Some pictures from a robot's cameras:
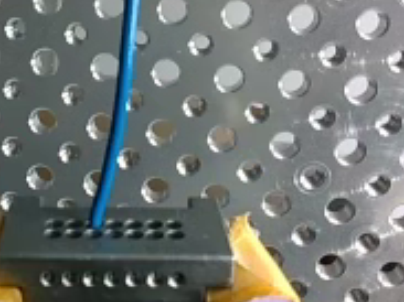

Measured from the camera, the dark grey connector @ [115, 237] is 12.0 cm away.
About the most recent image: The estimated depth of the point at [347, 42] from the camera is 21.3 cm.
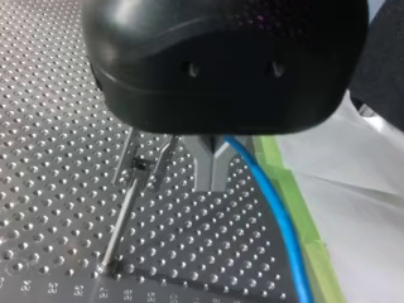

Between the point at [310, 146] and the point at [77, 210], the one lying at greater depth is the point at [310, 146].
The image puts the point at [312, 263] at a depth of 41.8 cm.
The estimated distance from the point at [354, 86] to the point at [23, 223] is 77.5 cm.
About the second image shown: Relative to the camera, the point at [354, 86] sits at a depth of 88.5 cm.
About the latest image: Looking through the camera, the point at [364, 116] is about 86.2 cm away.
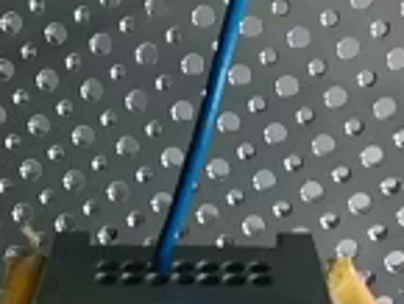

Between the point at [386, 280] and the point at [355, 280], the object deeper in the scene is the point at [386, 280].
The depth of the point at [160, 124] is 35.3 cm.
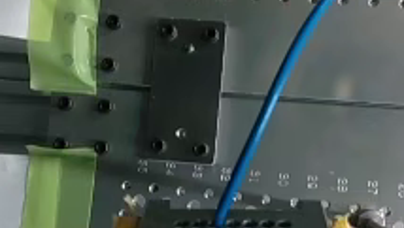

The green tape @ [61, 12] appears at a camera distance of 41.9 cm.
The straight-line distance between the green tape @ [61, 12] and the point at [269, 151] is 17.9 cm.
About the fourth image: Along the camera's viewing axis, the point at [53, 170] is 41.2 cm out.
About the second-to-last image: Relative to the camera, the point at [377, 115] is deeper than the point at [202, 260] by 21.6 cm.
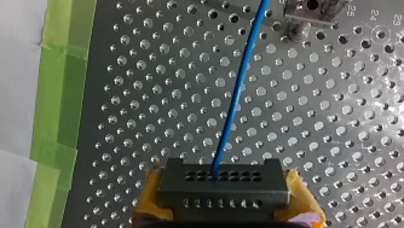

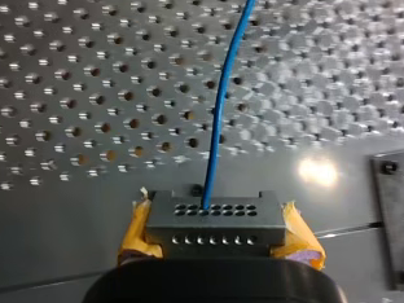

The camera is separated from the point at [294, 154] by 28.2 cm.
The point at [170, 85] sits 27.9 cm from the camera.
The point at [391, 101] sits 28.9 cm from the camera.
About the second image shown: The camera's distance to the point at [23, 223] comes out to 32.6 cm.
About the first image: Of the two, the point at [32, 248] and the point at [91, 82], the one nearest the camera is the point at [32, 248].
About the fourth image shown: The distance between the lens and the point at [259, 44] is 39.8 cm.
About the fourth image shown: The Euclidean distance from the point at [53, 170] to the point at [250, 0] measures 18.5 cm.
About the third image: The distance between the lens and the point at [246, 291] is 11.8 cm.
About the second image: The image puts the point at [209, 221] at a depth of 40.8 cm.
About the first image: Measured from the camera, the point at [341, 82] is 21.6 cm away.
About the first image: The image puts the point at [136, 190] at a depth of 22.5 cm.
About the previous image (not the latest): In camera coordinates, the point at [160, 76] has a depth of 36.0 cm.
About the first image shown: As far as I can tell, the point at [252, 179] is 22.5 cm from the camera.
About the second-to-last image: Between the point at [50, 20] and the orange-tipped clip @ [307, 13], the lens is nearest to the orange-tipped clip @ [307, 13].
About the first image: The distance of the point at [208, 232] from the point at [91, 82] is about 10.7 cm.
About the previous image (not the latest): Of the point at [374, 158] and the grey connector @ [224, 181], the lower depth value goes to the grey connector @ [224, 181].
